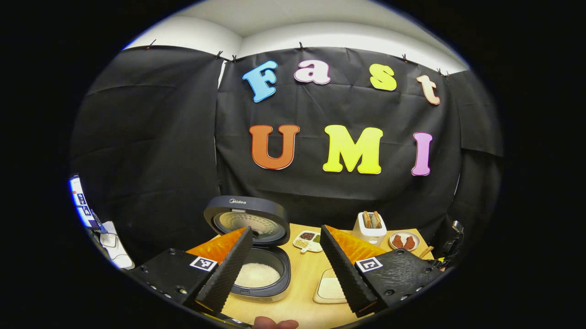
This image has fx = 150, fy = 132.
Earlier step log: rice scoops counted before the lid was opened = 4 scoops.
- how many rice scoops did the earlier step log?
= The earlier step logged 4 scoops.
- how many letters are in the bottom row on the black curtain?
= There are three letters in the bottom row.
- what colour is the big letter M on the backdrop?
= The letter M is yellow.
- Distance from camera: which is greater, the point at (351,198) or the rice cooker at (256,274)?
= point at (351,198)
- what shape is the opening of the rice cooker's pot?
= It's round.
